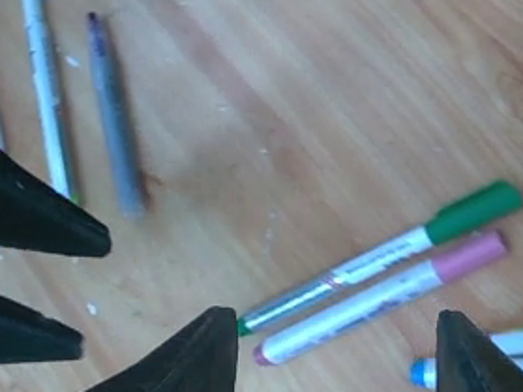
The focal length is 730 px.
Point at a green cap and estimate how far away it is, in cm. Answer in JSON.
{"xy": [493, 201], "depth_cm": 30.4}
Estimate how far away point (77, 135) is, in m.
0.368
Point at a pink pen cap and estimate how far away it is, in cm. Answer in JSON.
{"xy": [480, 248], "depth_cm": 30.6}
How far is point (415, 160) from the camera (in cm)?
32.3
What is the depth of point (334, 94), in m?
0.333
